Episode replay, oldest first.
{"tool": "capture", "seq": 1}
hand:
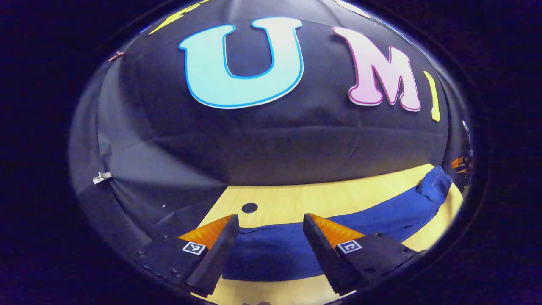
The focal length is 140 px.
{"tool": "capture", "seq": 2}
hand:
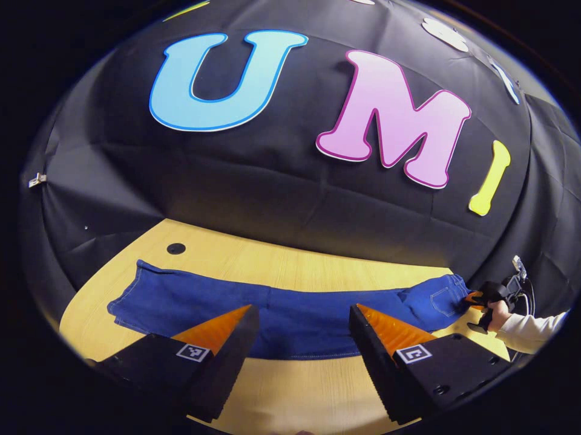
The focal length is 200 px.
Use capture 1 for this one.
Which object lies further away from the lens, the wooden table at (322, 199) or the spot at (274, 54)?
the wooden table at (322, 199)
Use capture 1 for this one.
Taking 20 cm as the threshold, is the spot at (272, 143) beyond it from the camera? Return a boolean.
true
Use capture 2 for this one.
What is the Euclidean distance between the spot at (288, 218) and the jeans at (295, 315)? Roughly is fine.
approximately 26 cm
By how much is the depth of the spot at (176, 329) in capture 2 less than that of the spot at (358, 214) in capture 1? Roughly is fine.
5 cm
